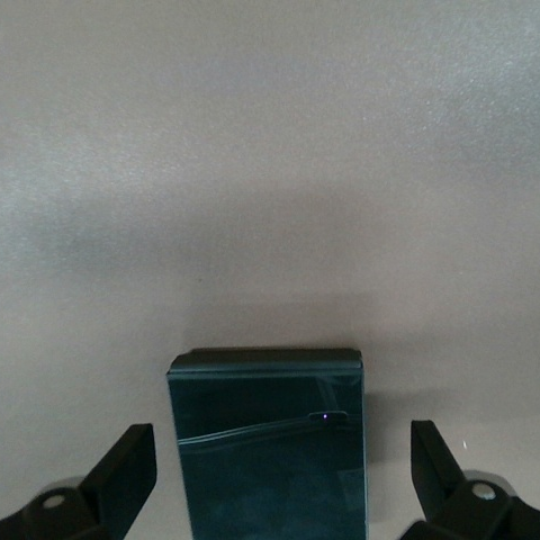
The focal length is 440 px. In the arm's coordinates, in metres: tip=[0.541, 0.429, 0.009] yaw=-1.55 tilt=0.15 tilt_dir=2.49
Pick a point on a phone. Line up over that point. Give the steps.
Phone: at (264, 484)
Going straight down, the gripper lands at: (283, 430)
Offset right in the picture ≈ -0.006 m
Offset up in the picture ≈ -0.018 m
Picture right, in the arm's axes = (cos(yaw), sin(yaw)) = (cos(-1.55), sin(-1.55)) = (0.021, -1.000)
Picture up, in the arm's axes = (-sin(yaw), cos(yaw)) = (1.000, 0.021)
Move = offset right × picture right + offset up × picture up = -0.006 × (0.021, -1.000) + (-0.018) × (1.000, 0.021) = (-0.018, 0.006) m
Goal = tip + move = (0.541, 0.429) + (-0.018, 0.006) = (0.523, 0.435) m
Length of the move = √((-0.018)² + 0.006²) = 0.019 m
Lined up to begin with (within 0.02 m)? 0.019 < 0.02, so yes
